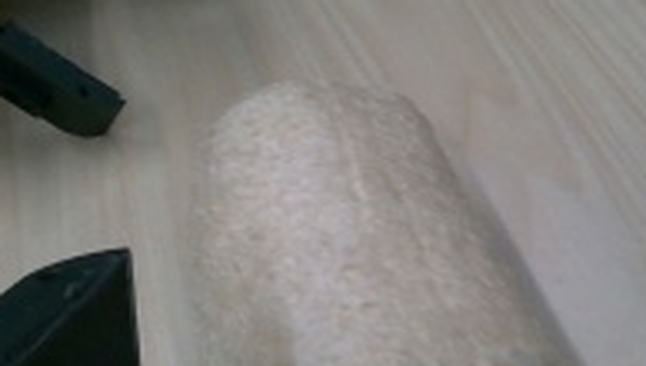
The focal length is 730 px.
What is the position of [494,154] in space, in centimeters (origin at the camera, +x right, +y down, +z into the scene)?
(5.0, -0.8, 20.9)

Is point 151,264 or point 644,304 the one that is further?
point 151,264

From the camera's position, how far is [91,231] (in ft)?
0.719

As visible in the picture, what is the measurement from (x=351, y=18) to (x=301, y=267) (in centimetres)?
15.3

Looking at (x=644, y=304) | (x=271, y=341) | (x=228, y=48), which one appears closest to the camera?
(x=271, y=341)

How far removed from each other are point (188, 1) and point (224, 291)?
0.176 metres

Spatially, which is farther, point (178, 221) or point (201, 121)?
point (201, 121)

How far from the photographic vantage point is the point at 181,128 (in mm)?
241

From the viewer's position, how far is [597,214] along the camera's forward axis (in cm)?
19.0

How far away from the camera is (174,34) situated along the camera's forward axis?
273mm

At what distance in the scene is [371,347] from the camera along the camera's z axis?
0.368 feet

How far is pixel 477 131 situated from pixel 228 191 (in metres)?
0.098

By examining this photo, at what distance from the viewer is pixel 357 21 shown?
0.848 ft

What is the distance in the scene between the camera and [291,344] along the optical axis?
118 mm

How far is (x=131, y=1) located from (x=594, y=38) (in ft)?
0.569

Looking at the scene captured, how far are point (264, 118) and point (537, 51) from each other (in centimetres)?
12.1

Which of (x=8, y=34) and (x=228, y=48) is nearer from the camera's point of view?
(x=8, y=34)

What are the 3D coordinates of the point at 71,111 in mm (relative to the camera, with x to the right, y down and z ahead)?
(-74, -21, 225)

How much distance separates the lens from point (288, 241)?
0.131 meters

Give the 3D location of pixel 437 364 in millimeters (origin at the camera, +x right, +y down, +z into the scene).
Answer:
(18, 28, 109)

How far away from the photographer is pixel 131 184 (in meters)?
0.229

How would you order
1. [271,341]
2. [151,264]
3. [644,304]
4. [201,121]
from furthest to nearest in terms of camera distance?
1. [201,121]
2. [151,264]
3. [644,304]
4. [271,341]
